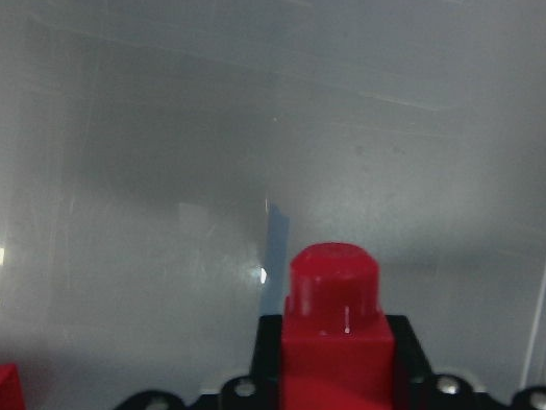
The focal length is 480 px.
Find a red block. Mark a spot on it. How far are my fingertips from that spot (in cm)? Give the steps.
Where the fingertips would meet: at (337, 340), depth ≈ 16.0 cm
Red block: at (338, 342), depth ≈ 13.3 cm
Ahead = object depth - fingertip depth = 13.3 - 16.0 = -2.7 cm
Right of the fingertips ≈ -0.2 cm
Down from the fingertips ≈ -0.9 cm
Distance = sqrt(ahead^2 + right^2 + down^2) = sqrt((-2.7)^2 + (-0.2)^2 + (-0.9)^2) = 2.9 cm
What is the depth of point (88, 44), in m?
0.21
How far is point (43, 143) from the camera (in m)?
0.21
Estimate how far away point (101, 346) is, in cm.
22.2
